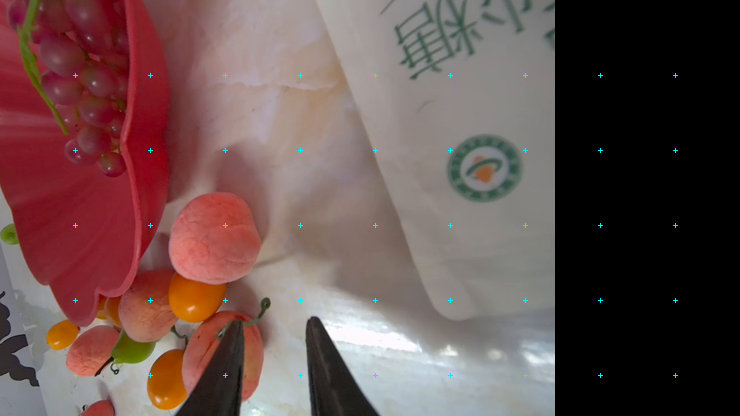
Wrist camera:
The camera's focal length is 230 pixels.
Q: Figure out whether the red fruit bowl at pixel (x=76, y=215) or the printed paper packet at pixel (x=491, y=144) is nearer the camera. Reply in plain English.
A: The closer one is the printed paper packet.
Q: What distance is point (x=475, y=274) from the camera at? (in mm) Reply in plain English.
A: Depth: 71 millimeters.
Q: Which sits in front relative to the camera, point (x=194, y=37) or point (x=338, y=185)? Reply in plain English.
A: The nearer one is point (x=338, y=185).
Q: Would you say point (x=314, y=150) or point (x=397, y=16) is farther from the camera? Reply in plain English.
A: Farther: point (x=314, y=150)
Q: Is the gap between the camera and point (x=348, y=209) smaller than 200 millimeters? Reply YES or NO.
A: YES
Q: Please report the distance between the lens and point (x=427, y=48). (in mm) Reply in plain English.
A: It's roughly 69 millimeters from the lens.
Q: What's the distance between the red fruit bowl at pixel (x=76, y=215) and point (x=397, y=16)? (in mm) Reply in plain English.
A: approx 274 millimeters
